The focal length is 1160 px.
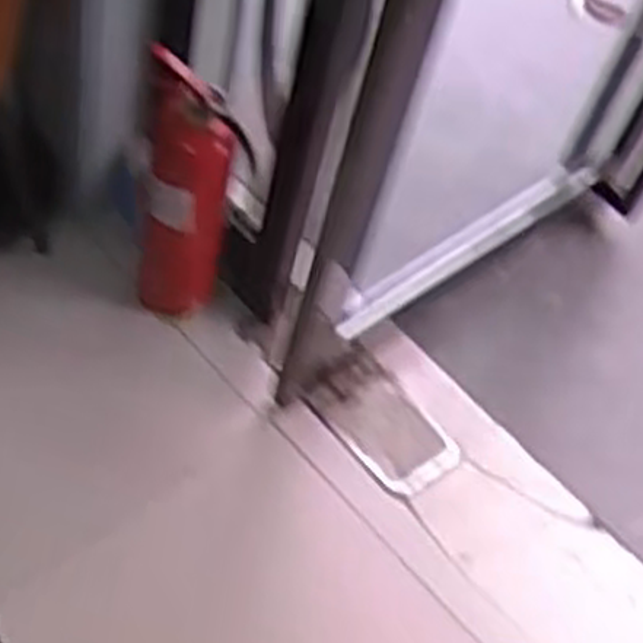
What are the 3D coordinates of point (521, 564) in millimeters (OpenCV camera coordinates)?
(300, 368, 1758)

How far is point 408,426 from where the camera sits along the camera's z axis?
1871mm

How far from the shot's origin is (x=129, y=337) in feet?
6.242

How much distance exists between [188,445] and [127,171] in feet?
1.467

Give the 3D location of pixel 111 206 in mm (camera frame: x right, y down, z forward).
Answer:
(-348, -191, 1913)

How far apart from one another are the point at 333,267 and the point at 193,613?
24.79 inches

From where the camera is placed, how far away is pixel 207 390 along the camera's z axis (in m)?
1.864

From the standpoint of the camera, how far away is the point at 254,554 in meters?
1.763

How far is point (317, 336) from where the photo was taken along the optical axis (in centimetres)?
190.1

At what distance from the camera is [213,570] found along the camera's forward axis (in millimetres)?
1748

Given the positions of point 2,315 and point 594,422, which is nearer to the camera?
point 2,315

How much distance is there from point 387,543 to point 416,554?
4.7 cm

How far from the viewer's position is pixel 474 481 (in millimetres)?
1835

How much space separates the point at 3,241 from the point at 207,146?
42.3 centimetres

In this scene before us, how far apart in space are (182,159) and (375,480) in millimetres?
576

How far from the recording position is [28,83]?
68.25 inches

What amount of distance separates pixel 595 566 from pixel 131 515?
71.6 cm

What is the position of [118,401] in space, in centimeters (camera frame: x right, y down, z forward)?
(-33.1, 13.1, 187.0)

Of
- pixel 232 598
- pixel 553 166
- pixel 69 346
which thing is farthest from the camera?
pixel 553 166

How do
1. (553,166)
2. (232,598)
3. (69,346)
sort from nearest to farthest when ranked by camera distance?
1. (232,598)
2. (69,346)
3. (553,166)

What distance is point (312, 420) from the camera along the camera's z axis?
1.846 metres

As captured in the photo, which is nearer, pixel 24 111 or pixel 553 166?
pixel 24 111

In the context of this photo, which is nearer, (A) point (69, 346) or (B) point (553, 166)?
(A) point (69, 346)
